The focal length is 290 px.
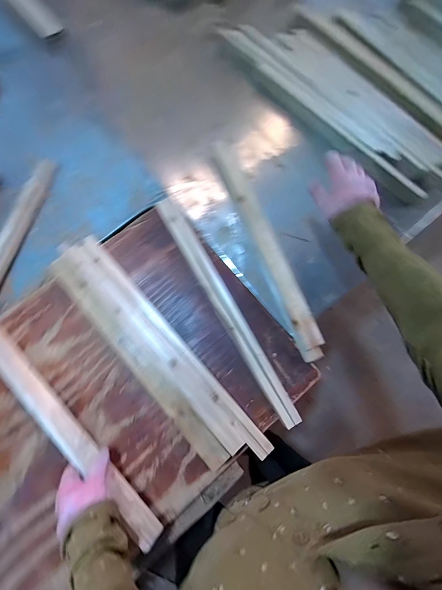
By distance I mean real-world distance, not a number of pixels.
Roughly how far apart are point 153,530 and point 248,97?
0.96m

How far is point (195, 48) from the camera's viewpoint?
2.256 ft

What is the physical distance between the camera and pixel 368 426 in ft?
4.00

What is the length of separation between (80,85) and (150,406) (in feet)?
2.53

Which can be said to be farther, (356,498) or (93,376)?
(93,376)

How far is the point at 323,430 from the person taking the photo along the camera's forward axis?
1.27 metres

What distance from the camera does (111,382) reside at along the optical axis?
0.55m

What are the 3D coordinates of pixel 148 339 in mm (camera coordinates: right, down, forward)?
(-135, 84, 541)

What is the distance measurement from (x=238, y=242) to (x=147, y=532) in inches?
21.11

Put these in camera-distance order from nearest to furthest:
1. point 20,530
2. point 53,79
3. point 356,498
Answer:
point 356,498 → point 20,530 → point 53,79

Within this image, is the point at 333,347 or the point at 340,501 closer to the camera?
the point at 340,501

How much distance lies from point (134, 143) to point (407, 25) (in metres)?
0.81

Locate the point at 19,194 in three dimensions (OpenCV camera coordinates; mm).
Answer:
(-450, -225, 649)

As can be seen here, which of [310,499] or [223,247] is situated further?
[223,247]

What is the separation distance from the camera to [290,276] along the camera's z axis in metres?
0.59

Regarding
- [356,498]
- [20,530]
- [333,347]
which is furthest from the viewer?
[333,347]

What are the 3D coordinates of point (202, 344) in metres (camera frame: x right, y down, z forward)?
(-0.038, 0.098, 0.581)

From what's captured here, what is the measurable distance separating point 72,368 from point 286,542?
1.592 feet

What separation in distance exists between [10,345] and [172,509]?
1.386 feet

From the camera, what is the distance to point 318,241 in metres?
0.59

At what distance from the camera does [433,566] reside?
17.0 centimetres

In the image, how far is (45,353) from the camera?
56.4 centimetres

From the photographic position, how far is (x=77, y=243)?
0.59 metres
